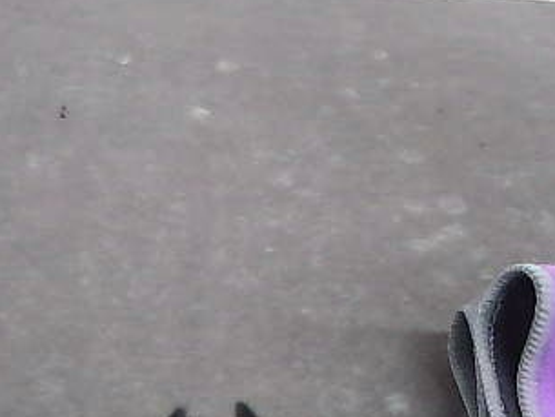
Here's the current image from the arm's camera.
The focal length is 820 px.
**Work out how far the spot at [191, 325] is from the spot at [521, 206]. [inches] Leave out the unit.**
7.9

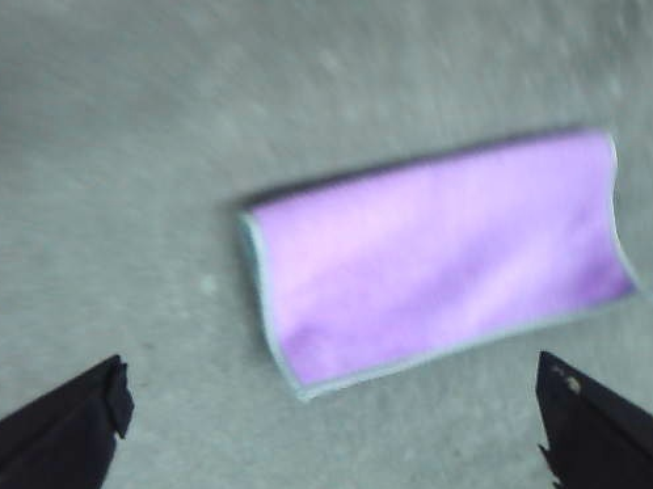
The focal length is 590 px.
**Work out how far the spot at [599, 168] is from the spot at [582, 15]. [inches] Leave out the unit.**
4.3

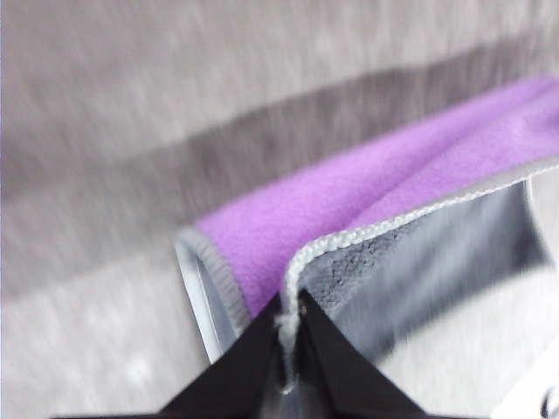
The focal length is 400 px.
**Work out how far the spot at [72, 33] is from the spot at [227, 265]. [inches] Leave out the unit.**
3.1

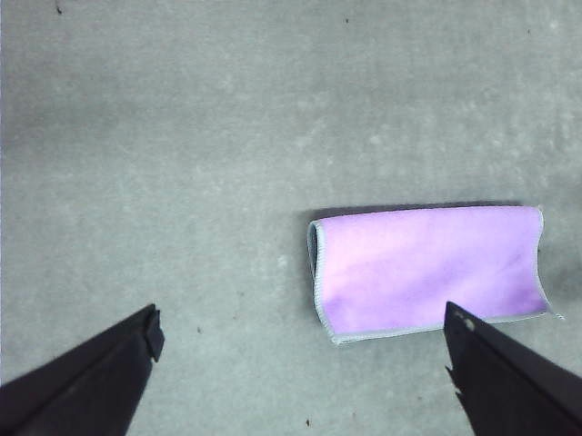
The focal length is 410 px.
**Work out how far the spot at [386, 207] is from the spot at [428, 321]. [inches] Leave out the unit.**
4.5

